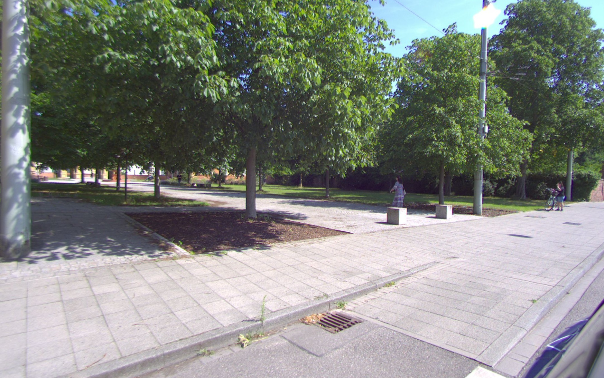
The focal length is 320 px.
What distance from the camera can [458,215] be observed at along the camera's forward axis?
1297cm

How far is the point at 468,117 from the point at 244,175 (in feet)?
146

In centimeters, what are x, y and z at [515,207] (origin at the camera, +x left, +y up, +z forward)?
(-1149, -95, 1729)

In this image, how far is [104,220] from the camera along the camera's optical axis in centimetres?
772

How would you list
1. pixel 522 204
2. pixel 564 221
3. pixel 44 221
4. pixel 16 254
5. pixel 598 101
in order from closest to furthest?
pixel 16 254
pixel 44 221
pixel 564 221
pixel 522 204
pixel 598 101

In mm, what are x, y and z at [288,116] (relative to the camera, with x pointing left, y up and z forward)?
(264, 1385, 6320)

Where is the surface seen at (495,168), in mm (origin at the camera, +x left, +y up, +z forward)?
(-9824, 1004, 16288)

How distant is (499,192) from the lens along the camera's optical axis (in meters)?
31.1

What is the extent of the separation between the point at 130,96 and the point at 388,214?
24.2ft

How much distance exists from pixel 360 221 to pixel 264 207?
15.2ft

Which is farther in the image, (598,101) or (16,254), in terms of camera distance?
(598,101)

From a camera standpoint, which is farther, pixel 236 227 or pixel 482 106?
pixel 482 106

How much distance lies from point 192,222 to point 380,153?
38.2 feet

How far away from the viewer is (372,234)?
312 inches

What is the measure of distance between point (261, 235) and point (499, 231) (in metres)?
7.10

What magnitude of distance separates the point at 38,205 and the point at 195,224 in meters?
5.59

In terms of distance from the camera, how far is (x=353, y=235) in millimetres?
7802

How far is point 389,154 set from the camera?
16.1 meters

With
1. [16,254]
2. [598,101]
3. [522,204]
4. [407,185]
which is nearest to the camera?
[16,254]

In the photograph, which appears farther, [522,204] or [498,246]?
[522,204]

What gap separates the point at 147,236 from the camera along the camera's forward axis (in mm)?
6669

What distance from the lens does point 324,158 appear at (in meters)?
8.85

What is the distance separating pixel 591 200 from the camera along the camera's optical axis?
25687mm
